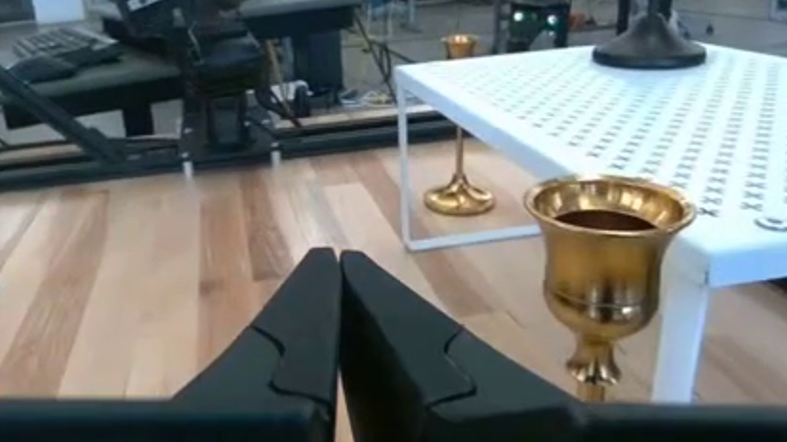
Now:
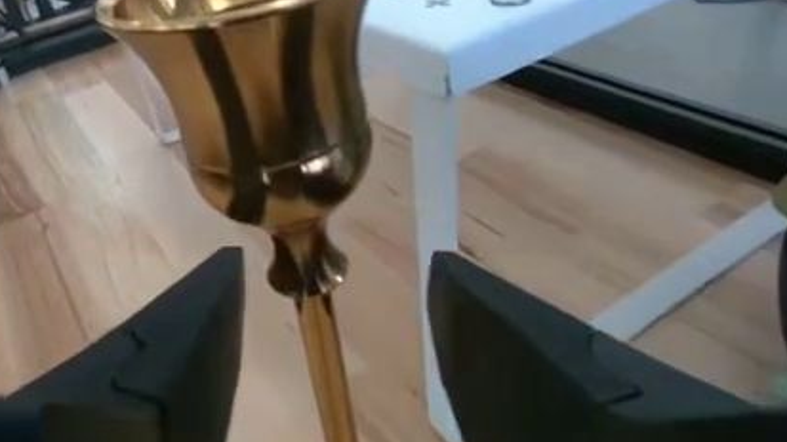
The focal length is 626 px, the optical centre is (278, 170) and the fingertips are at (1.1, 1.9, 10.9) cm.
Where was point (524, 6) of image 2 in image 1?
[786, 233]
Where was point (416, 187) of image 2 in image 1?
[661, 343]
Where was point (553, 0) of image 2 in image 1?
out of view
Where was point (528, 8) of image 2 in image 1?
out of view
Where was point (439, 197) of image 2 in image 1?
[680, 359]
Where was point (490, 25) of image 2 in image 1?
[752, 242]
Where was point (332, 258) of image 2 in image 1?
[613, 367]
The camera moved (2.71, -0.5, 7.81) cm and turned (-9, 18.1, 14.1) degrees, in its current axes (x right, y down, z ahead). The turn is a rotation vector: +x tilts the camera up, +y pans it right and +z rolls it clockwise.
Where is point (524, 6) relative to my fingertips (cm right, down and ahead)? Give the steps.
In image 1: (786, 233)
Lens distortion: small
Corrected for the turn = (786, 233) rotated by (9, -18.1, -14.1) degrees = (511, 49)
Shift in y = 49 - 6 = 43 px
Pixels from centre = 49 - 170 = -121 px
Depth = (focal length · move down - pixels from centre · move ahead) / shift = (626 · (-0.5) - (-121) · 7.81) / 43 = (-313 - (-945.01)) / 43 = 632.01 / 43 = 14.7 cm
Right of the camera = (x - centre x) · depth / focal length = (524 - 278) · 14.7 / 626 = 5.8 cm
Down from the camera = (y - centre y) · depth / focal length = (6 - 170) · 14.7 / 626 = -3.9 cm
Offset = (right, down, depth) - fingertips = (5.8, -3.9, 14.7) - (1.1, 1.9, 10.9) = (4.7, -5.8, 3.8) cm
Between the fingers? no
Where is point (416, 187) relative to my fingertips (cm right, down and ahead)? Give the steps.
In image 1: (661, 343)
Lens distortion: small, but the shift is too small to rely on once the turn is undone
Depth ≈ 16.9 cm
Right of the camera = (x - centre x) · depth / focal length = (416 - 278) · 16.9 / 626 = 3.7 cm
Down from the camera = (y - centre y) · depth / focal length = (187 - 170) · 16.9 / 626 = 0.5 cm
Offset = (right, down, depth) - fingertips = (3.7, 0.5, 16.9) - (1.1, 1.9, 10.9) = (2.6, -1.4, 6.0) cm
Between the fingers? no
